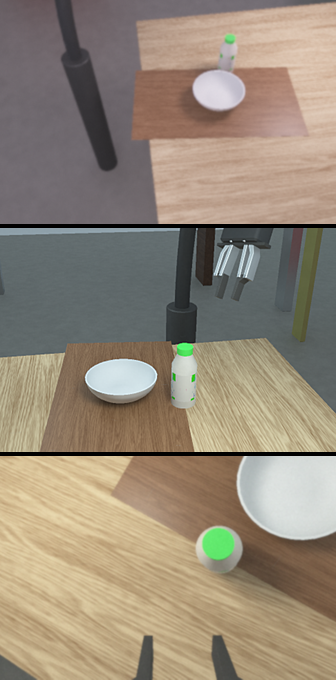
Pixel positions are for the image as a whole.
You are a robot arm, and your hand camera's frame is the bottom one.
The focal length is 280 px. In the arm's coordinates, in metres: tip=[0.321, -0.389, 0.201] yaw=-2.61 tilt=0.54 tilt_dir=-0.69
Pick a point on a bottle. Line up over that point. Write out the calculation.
Bottle: at (219, 549)
Spot straight below the gripper: (204, 611)
Offset right in the image ≈ 0.024 m
Offset up in the image ≈ 0.071 m
Image right, in the arm's axes = (cos(yaw), sin(yaw)) = (cos(-2.61), sin(-2.61)) = (-0.862, -0.507)
Image up, in the arm's axes = (-sin(yaw), cos(yaw)) = (0.507, -0.862)
Move = offset right × image right + offset up × image up = 0.024 × (-0.862, -0.507) + 0.071 × (0.507, -0.862) = (0.015, -0.073) m
Goal = tip + move = (0.321, -0.389) + (0.015, -0.073) = (0.336, -0.462) m
Distance to move = √(0.015² + (-0.073)²) = 0.075 m
Lined up before moving (within 0.02 m)? 0.075 ≥ 0.02, so no
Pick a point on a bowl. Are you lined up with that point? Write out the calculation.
Bowl: at (302, 481)
Spot straight below the gripper: (204, 611)
Offset right in the image ≈ 0.133 m
Offset up in the image ≈ 0.168 m
Image right, in the arm's axes = (cos(yaw), sin(yaw)) = (cos(-2.61), sin(-2.61)) = (-0.862, -0.507)
Image up, in the arm's axes = (-sin(yaw), cos(yaw)) = (0.507, -0.862)
Move = offset right × image right + offset up × image up = 0.133 × (-0.862, -0.507) + 0.168 × (0.507, -0.862) = (-0.029, -0.212) m
Goal = tip + move = (0.321, -0.389) + (-0.029, -0.212) = (0.292, -0.601) m
Distance to move = √((-0.029)² + (-0.212)²) = 0.214 m
Lined up (within 0.02 m)? 0.214 ≥ 0.02, so no
